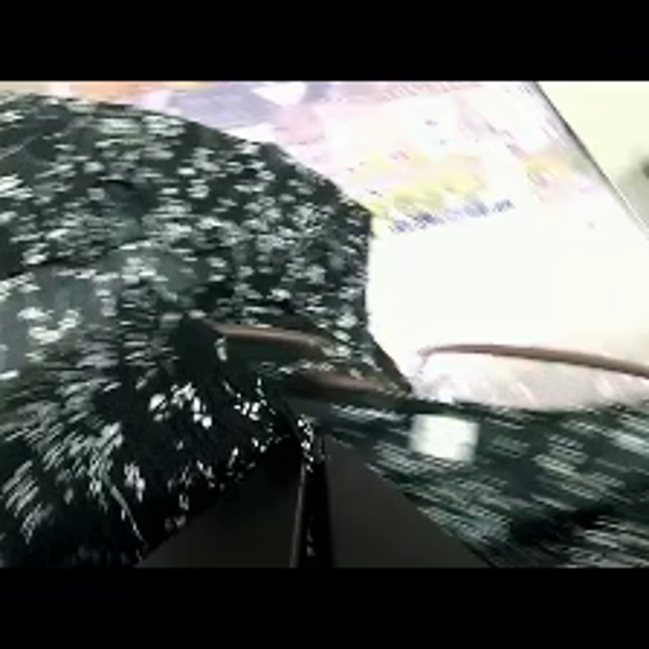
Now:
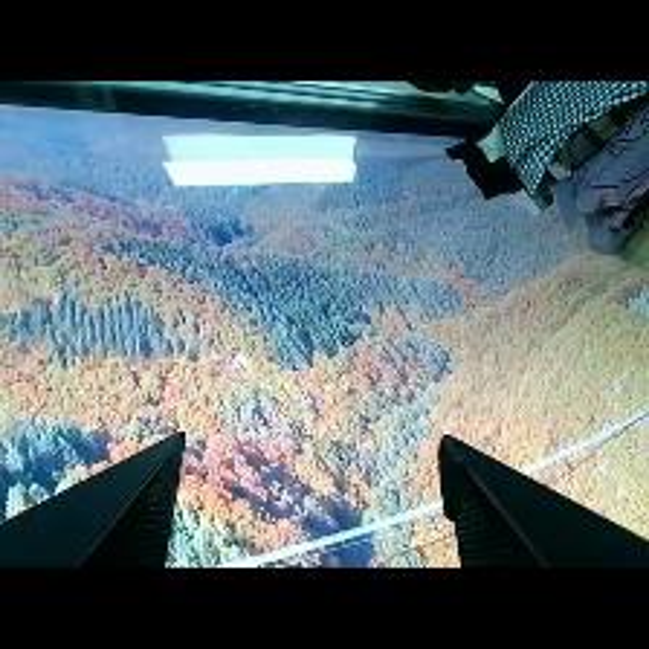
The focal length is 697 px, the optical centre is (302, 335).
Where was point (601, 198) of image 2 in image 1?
out of view
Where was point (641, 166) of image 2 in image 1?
out of view
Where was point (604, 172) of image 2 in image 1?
out of view
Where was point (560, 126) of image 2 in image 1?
out of view
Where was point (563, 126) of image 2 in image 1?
out of view
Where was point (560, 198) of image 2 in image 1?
out of view
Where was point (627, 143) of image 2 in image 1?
out of view
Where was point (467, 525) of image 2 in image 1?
on the gripper
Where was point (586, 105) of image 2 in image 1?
out of view
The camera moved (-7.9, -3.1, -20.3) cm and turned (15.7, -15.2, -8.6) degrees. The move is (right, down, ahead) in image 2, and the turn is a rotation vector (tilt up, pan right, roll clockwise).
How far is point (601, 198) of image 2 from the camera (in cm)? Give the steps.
In image 1: out of view, so can't triangulate
Estimated depth ≈ 91.0 cm
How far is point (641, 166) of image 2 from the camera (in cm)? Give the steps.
In image 1: out of view, so can't triangulate
Estimated depth ≈ 86.2 cm
